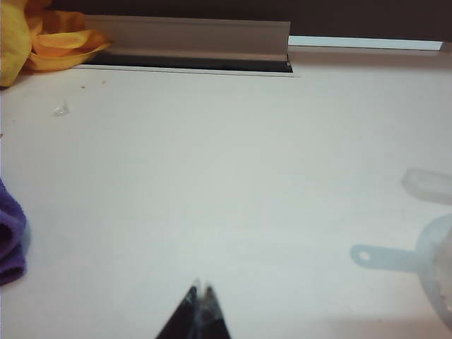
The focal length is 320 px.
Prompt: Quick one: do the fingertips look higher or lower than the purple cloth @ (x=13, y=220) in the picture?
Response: lower

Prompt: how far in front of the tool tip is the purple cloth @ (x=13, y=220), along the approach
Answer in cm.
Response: 11.6

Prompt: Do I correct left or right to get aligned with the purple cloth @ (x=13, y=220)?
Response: left

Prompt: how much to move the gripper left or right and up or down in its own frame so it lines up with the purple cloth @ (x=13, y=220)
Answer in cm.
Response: left: 14.7, down: 6.2

